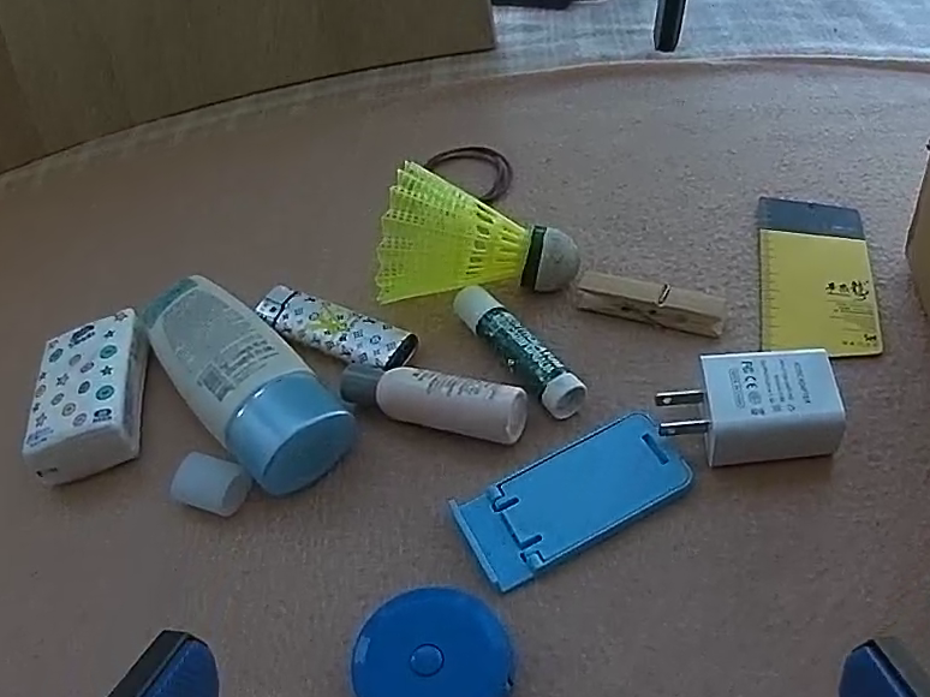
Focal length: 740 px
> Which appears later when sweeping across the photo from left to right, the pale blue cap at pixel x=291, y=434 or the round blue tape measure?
The round blue tape measure.
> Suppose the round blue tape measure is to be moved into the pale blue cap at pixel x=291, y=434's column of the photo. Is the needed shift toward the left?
Yes.
